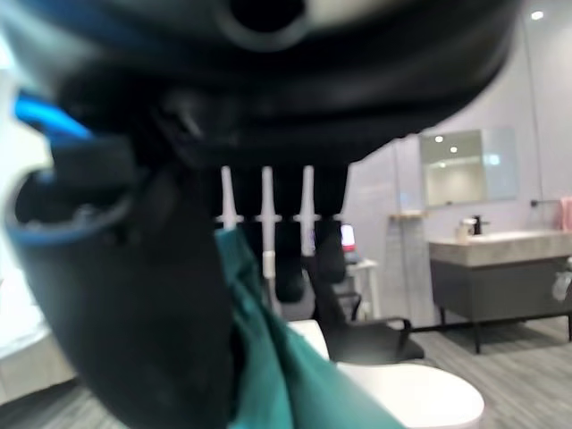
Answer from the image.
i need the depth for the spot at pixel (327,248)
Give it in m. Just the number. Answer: 0.124
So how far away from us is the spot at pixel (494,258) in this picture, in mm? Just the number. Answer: 1800
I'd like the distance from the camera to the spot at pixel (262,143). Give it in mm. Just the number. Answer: 66
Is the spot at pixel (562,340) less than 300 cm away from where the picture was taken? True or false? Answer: true
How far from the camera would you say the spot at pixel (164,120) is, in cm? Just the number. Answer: 5.8
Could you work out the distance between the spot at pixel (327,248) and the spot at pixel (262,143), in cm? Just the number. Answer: 7.0
